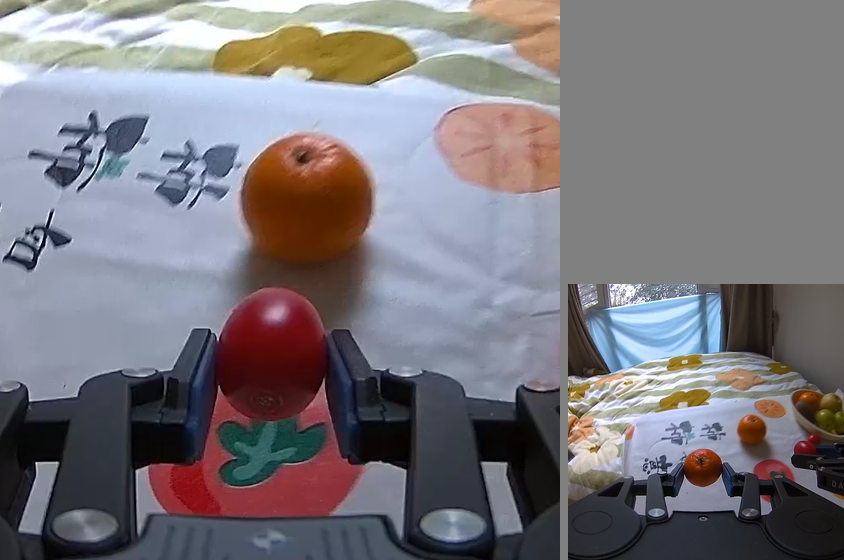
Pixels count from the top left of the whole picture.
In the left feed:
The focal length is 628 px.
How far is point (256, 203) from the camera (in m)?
0.266
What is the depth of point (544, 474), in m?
0.071
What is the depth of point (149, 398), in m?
0.101
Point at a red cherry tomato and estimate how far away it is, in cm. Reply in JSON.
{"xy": [271, 352], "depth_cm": 13.1}
